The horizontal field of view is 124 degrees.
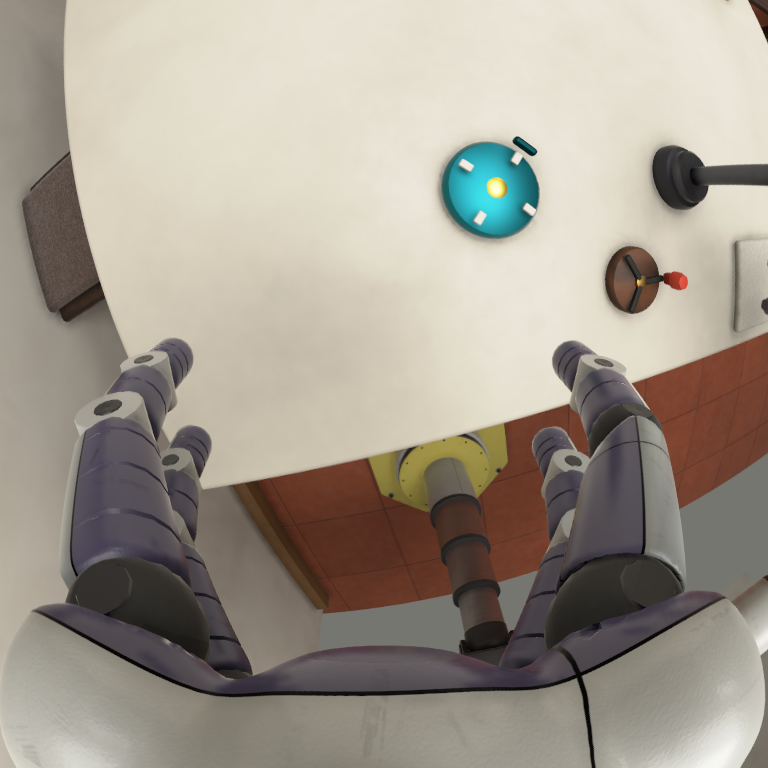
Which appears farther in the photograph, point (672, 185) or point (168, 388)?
point (672, 185)

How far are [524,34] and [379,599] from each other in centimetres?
239.7

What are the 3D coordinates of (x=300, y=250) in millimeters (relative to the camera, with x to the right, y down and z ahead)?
(-102, -163, 404)

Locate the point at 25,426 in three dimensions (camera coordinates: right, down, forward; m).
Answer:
(-0.829, 0.098, 0.515)

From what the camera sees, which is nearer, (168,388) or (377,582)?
(168,388)

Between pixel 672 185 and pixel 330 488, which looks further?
pixel 330 488

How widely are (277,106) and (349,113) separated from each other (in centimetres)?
9.1

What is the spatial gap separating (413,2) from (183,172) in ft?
1.249

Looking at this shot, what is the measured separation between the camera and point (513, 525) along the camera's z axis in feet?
5.423

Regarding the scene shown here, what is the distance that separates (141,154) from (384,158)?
0.337 meters

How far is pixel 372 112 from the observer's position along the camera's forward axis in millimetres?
337

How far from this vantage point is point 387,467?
55.87 inches

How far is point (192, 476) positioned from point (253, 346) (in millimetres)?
304

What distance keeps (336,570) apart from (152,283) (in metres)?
1.780

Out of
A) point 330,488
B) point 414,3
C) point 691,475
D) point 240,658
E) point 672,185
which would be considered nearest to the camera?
point 240,658

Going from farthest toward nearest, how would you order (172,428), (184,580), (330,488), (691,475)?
(691,475), (330,488), (172,428), (184,580)

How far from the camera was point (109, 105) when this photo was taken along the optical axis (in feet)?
0.954

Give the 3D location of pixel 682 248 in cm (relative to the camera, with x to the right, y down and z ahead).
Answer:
(47.7, -21.7, 39.6)

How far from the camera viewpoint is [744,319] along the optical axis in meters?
0.421

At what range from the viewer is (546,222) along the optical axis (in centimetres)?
39.2

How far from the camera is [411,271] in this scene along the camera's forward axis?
418mm

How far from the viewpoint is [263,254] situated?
1.323 ft

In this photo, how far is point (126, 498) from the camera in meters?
0.062
